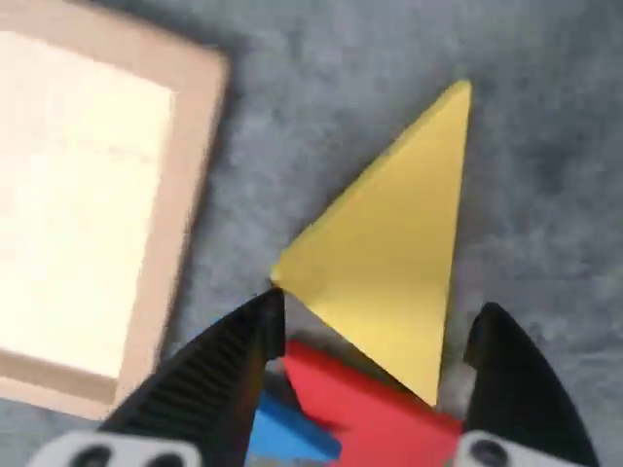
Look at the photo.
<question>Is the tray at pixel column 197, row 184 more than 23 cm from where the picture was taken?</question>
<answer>No.</answer>
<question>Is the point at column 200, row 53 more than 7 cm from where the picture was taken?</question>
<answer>Yes.</answer>
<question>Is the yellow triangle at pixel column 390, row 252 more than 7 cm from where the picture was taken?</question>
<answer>Yes.</answer>
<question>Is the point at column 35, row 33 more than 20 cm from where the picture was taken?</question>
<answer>No.</answer>
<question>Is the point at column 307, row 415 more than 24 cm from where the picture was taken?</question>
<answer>No.</answer>
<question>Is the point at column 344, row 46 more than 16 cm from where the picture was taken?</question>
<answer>No.</answer>
